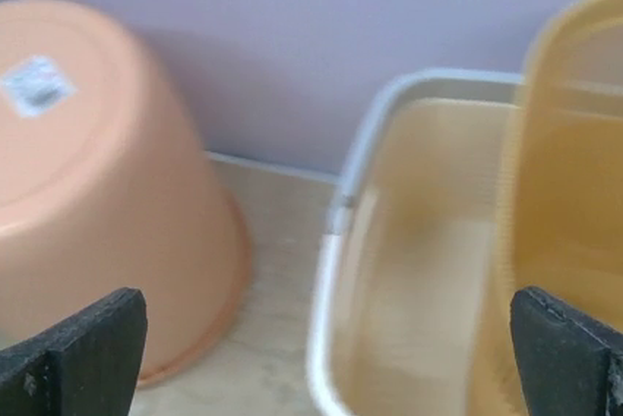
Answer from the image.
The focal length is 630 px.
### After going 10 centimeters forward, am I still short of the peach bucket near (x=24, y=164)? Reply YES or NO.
YES

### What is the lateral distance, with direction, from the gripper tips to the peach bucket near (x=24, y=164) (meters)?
It's 0.177 meters left.

